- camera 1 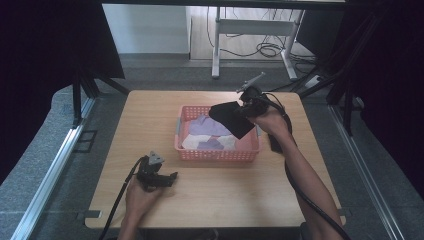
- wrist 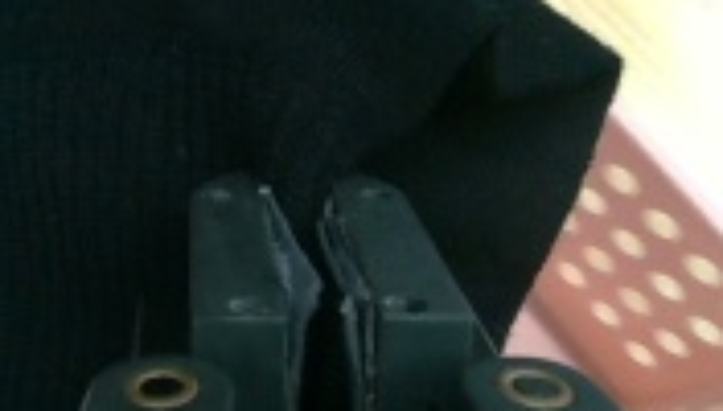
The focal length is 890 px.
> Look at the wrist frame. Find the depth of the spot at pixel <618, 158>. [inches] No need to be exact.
It's about 10 in away.
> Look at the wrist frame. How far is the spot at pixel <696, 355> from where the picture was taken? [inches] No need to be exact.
About 10 in.
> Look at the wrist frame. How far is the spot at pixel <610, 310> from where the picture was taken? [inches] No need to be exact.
It's about 11 in away.
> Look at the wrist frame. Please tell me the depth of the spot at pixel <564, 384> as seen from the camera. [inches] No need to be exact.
3 in from the camera.
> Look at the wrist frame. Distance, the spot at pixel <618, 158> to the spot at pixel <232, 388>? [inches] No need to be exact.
About 7 in apart.
